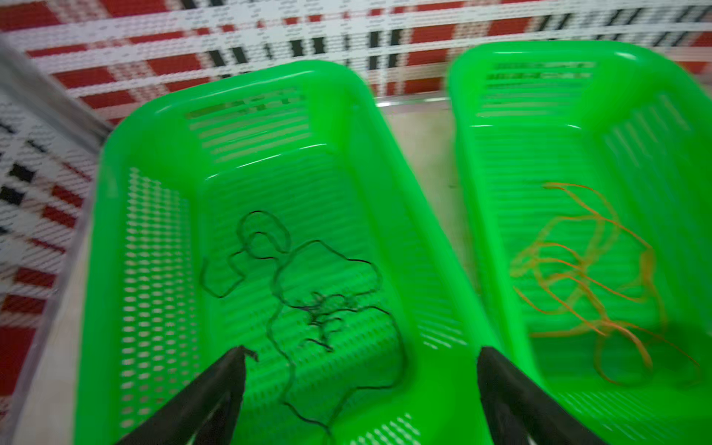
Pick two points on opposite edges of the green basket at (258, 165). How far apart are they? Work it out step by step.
Actual span ≈ 28.1 cm
Opposite edges: (91, 253), (452, 252)
Span in pixels = √((452 - 91)² + (253 - 252)²) = 361 px
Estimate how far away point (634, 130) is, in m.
0.312
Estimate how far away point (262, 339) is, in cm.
25.5
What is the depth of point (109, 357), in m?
0.169
